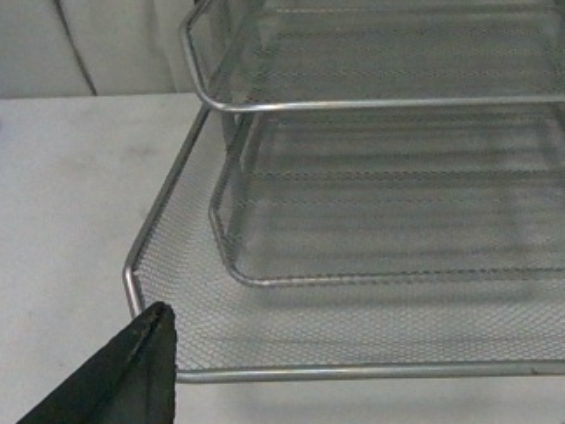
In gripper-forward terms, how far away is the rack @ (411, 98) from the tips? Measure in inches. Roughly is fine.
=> 10
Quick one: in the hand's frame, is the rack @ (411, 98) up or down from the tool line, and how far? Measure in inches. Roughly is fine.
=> down 4
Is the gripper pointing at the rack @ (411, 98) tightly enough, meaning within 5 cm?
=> nope
